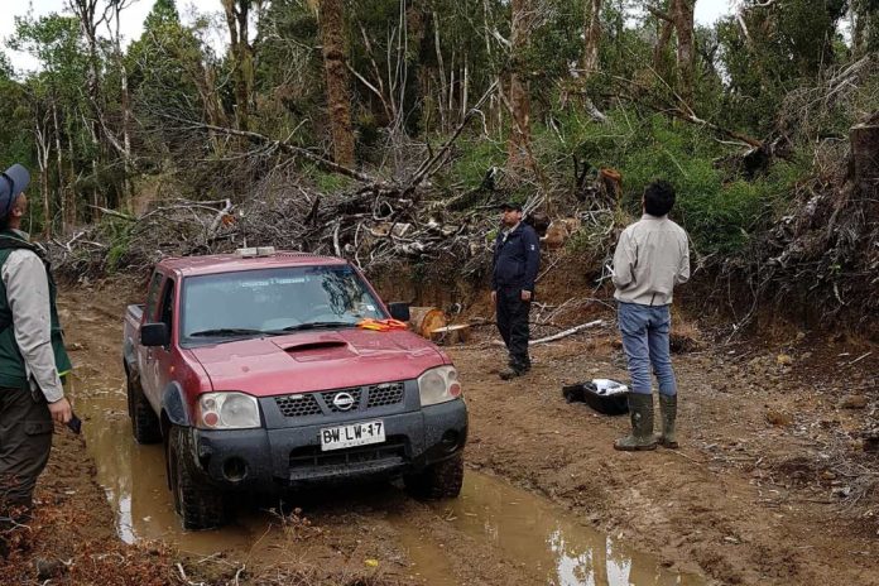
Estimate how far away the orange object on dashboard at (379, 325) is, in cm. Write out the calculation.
Edge pixels: (357, 325), (408, 325)
True size ~ 39.4 cm
Apparent size = 408 - 357 = 51 px
Focal length ~ 860 px
Depth = focal length * true size / apparent size = 860 * 39.4 / 51 = 664.4 cm
